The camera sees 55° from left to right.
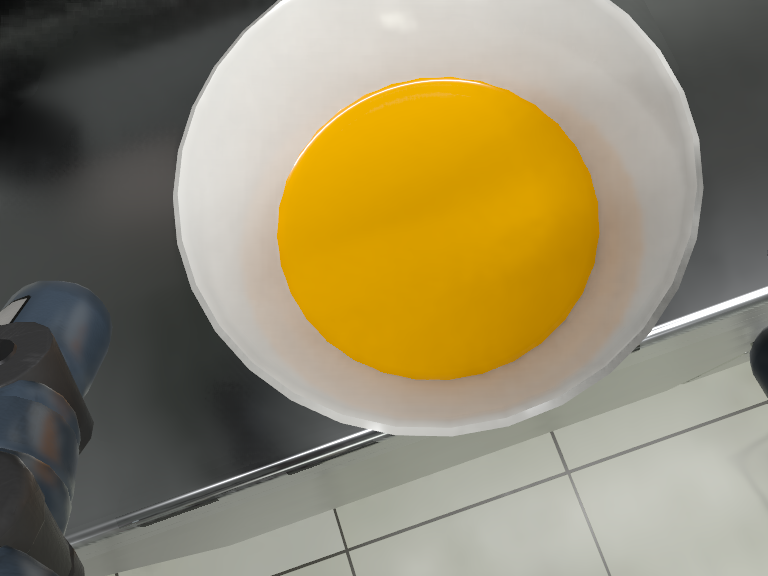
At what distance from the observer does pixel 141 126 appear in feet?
0.70

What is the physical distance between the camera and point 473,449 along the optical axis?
60.7cm

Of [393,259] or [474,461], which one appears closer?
[393,259]

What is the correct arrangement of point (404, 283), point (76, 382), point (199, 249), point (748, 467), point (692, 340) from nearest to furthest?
point (76, 382), point (199, 249), point (404, 283), point (692, 340), point (748, 467)

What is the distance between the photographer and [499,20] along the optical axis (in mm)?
165

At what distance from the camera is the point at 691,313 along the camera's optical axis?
18.1 cm

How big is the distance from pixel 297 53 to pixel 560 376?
3.63 inches

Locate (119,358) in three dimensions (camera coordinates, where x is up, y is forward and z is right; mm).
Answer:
(-19, 194, -70)

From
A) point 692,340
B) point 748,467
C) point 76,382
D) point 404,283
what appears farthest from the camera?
point 748,467

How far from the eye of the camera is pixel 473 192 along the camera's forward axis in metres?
0.17

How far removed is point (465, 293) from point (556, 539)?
2.733 feet

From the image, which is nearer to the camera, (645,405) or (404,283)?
(404,283)

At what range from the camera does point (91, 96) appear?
0.22 metres

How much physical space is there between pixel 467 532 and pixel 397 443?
2.555 ft

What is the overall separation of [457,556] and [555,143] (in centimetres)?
83.7

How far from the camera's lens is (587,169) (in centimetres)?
17.1

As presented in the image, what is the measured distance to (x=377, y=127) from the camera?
7.14 inches

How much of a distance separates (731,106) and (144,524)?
0.613 ft

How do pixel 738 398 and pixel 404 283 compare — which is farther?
pixel 738 398

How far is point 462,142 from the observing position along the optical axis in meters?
0.18

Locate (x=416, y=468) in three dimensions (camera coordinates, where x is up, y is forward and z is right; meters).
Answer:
(-0.145, 0.588, 0.026)

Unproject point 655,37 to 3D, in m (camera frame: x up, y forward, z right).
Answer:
(0.069, 0.201, 0.075)

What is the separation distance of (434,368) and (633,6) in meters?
0.12
